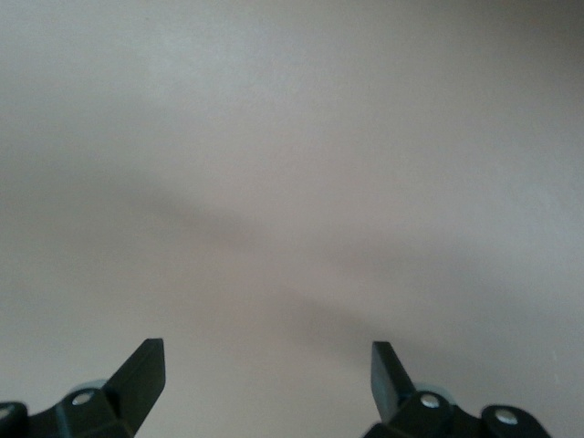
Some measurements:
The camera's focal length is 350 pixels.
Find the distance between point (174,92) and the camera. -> About 32.4 cm
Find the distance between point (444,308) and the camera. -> About 32.6 cm
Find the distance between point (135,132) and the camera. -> About 33.6 cm
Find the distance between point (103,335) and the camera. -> About 37.9 cm
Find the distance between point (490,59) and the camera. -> About 28.6 cm
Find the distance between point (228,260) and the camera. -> About 34.5 cm
